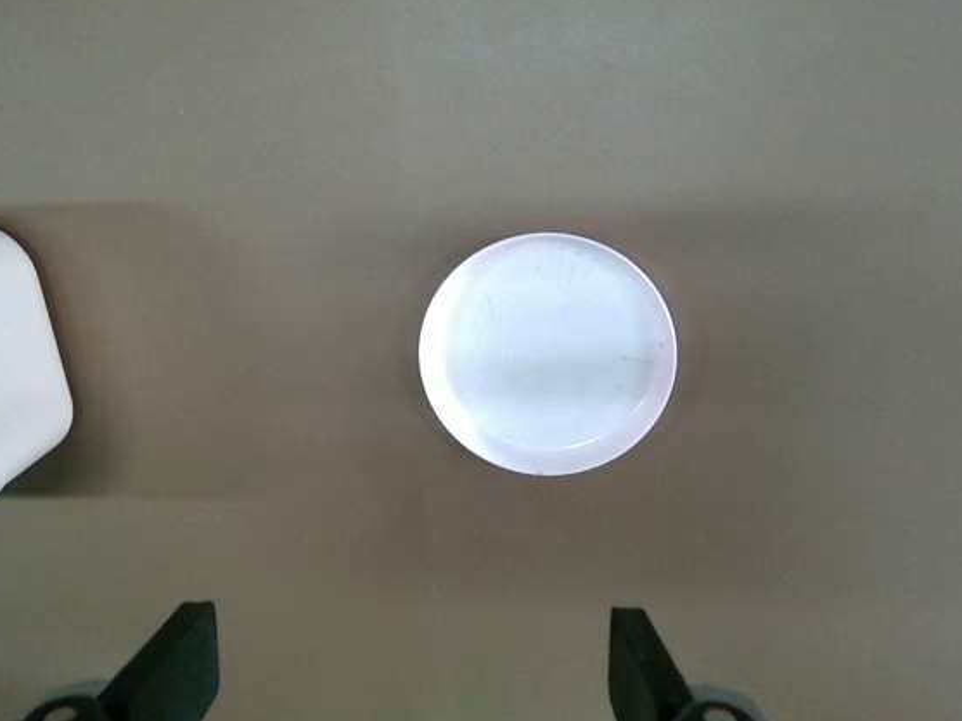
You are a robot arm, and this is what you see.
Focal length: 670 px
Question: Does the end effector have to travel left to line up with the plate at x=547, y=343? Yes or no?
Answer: no

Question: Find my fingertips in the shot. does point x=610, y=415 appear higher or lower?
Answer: Point x=610, y=415 is higher in the shot.

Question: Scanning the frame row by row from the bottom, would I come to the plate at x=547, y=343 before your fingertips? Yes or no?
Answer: No.

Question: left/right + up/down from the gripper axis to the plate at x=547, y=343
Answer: It's 7.5 centimetres right and 4.8 centimetres up.

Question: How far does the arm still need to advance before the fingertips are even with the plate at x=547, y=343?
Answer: Still 33.7 centimetres.

